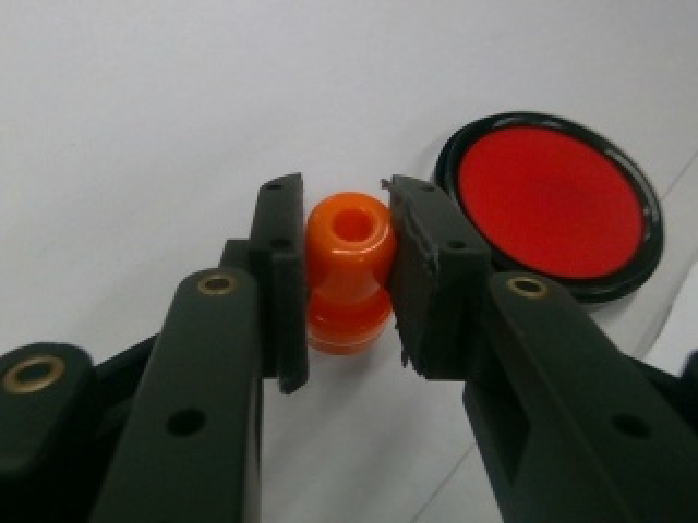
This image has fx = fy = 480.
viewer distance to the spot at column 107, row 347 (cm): 11.4
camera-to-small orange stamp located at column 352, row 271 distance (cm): 10.0
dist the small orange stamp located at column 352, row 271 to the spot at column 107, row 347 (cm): 6.6
